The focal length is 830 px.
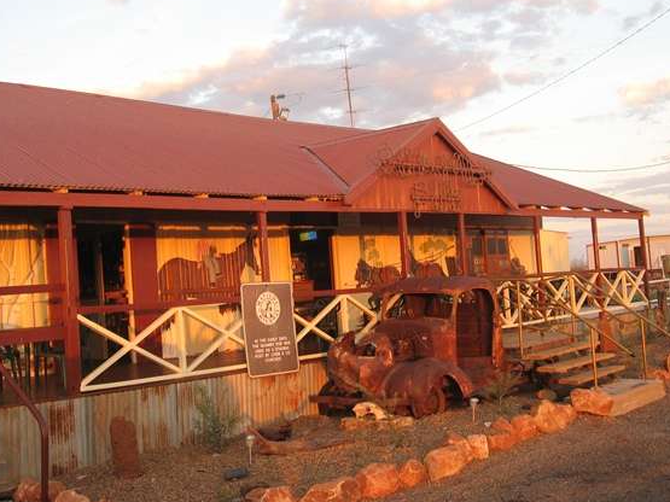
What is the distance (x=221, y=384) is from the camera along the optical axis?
11.4 m

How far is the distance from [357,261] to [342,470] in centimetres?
876

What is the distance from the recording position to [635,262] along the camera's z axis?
38.4 meters

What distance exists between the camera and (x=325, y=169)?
1470 cm

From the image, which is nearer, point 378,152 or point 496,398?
point 496,398

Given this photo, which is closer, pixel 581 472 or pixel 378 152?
pixel 581 472

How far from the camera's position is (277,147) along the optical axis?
51.5ft

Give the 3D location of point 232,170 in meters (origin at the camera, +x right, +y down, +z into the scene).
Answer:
(-1.59, -1.24, 12.86)

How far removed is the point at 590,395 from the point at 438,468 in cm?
362

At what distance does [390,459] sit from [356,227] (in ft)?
28.4

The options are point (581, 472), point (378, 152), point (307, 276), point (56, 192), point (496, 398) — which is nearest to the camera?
point (581, 472)

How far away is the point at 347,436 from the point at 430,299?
302cm

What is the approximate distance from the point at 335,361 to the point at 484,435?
265 cm

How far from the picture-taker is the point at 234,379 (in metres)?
11.6

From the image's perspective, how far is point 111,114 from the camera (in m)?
14.8

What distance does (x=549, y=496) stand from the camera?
7.52 m

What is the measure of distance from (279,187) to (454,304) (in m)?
3.16

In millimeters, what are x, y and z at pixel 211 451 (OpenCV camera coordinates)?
(-1516, 2474, 10267)

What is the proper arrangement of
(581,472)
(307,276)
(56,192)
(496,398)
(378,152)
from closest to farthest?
1. (581,472)
2. (56,192)
3. (496,398)
4. (378,152)
5. (307,276)

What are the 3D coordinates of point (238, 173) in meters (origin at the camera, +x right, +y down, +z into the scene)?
(-1.49, -1.20, 12.81)

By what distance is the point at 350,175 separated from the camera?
1407 cm

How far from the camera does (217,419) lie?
34.8ft
